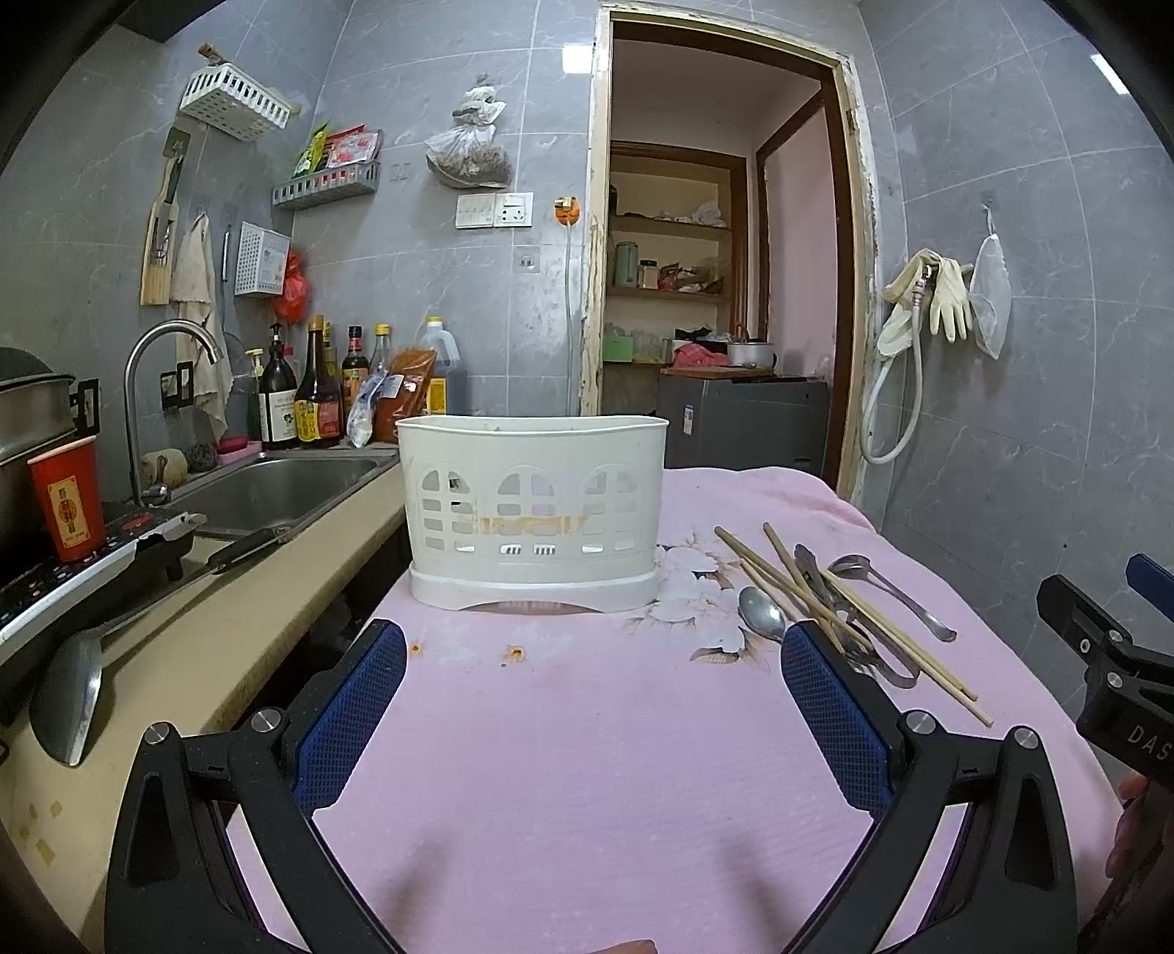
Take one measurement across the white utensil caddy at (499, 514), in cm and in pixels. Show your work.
Actual size ~ 17.5 cm
Edges: (406, 514), (660, 514)
Size in pixels = 660 - 406 = 254 px
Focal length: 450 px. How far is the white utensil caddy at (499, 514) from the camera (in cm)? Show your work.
Depth = focal length * actual size / size in pixels = 450 * 17.5 / 254 = 31.0 cm
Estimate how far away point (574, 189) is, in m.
0.827
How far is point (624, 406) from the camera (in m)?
2.289
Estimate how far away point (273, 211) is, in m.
0.697
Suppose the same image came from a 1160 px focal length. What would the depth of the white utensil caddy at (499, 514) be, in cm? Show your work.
Depth = focal length * actual size / size in pixels = 1160 * 17.5 / 254 = 79.9 cm
